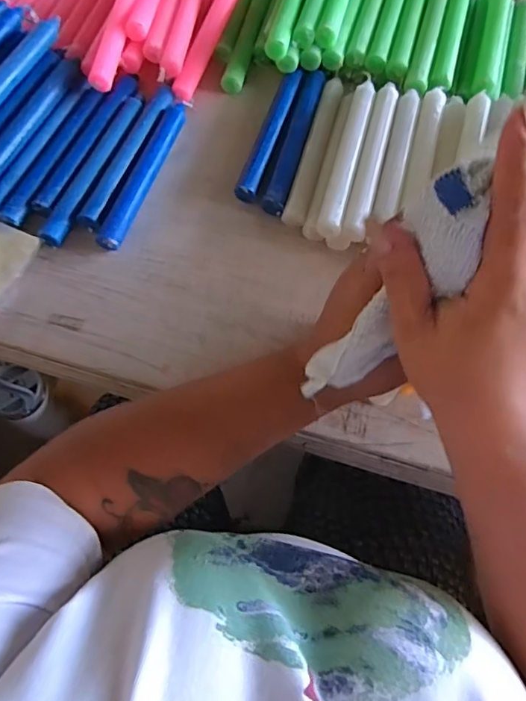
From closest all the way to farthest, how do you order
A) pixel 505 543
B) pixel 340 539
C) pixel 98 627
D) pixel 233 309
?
pixel 98 627
pixel 505 543
pixel 233 309
pixel 340 539

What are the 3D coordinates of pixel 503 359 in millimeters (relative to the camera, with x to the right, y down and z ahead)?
(108, 3, 237)

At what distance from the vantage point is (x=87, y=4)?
60.8 centimetres

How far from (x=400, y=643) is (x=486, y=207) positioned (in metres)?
0.202

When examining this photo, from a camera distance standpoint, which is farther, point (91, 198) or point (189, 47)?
point (189, 47)

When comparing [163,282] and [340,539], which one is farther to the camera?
[340,539]

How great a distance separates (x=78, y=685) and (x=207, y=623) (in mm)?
58

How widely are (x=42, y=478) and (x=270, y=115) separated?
415 millimetres

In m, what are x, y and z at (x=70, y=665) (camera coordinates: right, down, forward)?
(-0.079, 0.128, 0.210)

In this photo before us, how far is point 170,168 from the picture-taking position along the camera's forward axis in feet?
1.678

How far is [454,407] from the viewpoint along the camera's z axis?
0.814 ft

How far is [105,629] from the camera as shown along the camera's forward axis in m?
0.229

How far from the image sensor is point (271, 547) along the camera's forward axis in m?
0.316

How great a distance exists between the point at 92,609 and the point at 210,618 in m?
0.055

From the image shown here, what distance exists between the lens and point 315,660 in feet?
0.807

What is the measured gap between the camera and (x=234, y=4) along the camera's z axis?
57.9cm

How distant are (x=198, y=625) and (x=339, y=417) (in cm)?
21.9

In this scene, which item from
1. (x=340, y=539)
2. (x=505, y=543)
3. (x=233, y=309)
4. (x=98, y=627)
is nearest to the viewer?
(x=98, y=627)

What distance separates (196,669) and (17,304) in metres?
0.346

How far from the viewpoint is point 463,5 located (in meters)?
0.584

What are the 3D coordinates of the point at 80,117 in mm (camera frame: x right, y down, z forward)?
(-192, -246, 519)

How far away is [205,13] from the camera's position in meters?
0.575

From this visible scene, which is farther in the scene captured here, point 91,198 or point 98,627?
point 91,198
